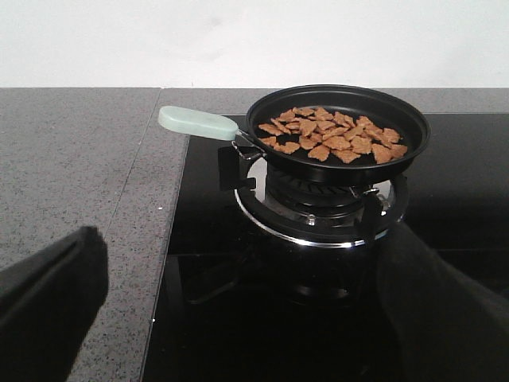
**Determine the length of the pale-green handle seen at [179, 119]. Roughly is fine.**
It's 6 centimeters long.

